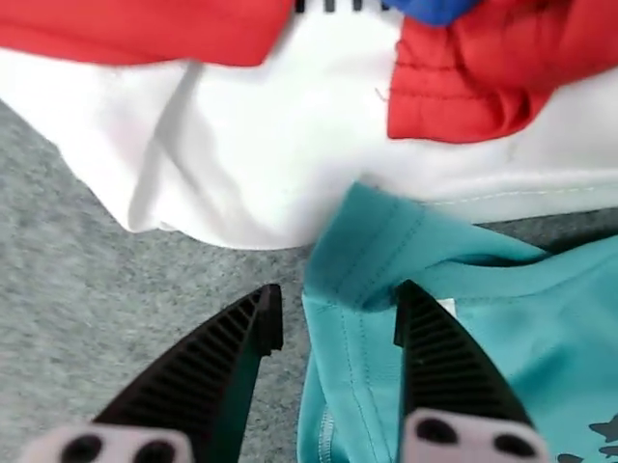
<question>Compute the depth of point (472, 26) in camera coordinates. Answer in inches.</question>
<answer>3.5 in.</answer>
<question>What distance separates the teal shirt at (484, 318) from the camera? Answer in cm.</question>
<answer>14.3 cm.</answer>
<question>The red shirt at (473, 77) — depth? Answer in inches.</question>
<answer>3.7 in.</answer>
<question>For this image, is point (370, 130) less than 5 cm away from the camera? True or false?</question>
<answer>False.</answer>
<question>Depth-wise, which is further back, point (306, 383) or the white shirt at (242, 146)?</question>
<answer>Point (306, 383).</answer>
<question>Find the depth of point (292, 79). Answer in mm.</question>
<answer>105 mm.</answer>
